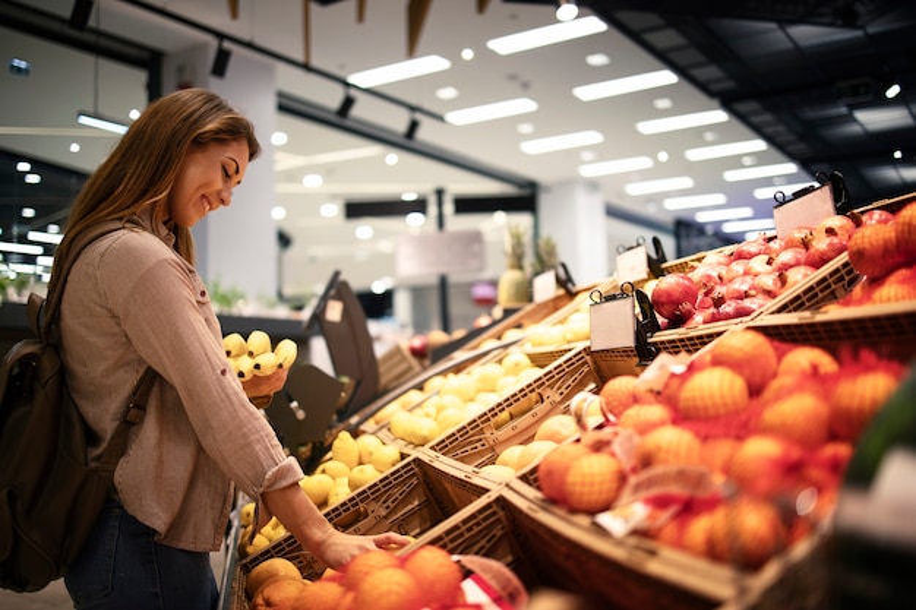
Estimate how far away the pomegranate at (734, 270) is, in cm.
193.8
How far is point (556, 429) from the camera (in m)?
1.86
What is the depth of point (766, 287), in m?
1.70
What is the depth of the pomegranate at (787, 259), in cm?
176.5
